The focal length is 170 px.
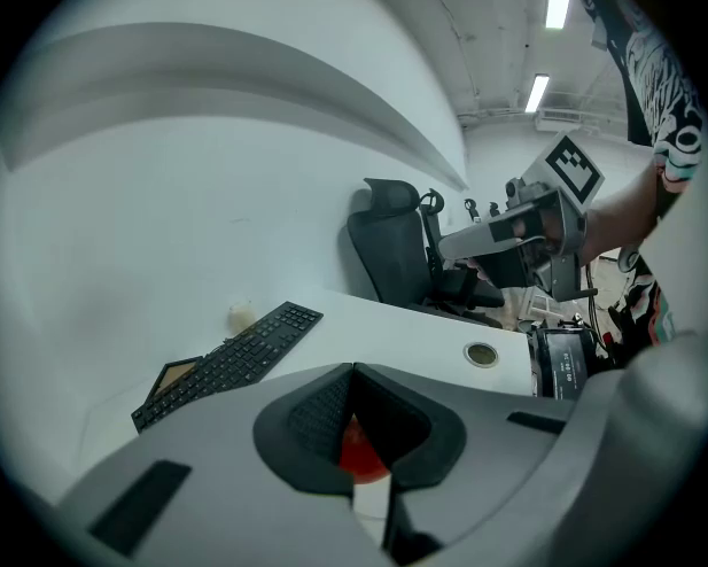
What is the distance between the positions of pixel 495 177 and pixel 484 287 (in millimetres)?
3666

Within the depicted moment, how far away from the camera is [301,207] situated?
51.4 centimetres

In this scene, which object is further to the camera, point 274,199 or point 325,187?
point 325,187

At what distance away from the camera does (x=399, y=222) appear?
819mm

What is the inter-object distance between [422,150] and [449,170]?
93.8 centimetres

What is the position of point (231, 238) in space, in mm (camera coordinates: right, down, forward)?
(-306, -113, 372)

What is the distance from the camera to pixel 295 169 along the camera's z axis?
1.533 ft

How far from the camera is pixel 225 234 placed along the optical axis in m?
0.359

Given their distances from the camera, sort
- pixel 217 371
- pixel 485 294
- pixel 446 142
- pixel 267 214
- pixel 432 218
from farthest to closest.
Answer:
pixel 446 142 → pixel 432 218 → pixel 485 294 → pixel 267 214 → pixel 217 371

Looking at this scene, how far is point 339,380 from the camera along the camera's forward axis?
9.0 centimetres

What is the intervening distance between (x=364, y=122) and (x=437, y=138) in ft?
2.931

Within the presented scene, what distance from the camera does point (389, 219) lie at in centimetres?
77.0

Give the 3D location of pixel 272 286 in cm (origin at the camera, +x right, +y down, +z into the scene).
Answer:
(-24.1, 0.9, 48.6)

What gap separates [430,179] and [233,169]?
5.677ft

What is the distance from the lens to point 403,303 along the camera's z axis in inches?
32.68

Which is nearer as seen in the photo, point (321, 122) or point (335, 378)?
point (335, 378)

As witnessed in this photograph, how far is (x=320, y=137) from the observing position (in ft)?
1.652

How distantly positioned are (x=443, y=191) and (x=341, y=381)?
246.5 cm

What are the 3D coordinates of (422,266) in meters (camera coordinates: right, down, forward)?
(0.394, -0.095, 0.953)

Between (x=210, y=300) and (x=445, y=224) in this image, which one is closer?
(x=210, y=300)

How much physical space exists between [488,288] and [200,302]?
4.716 ft

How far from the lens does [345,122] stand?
57.0 cm

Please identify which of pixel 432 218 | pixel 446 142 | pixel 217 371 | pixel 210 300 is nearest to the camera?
pixel 217 371
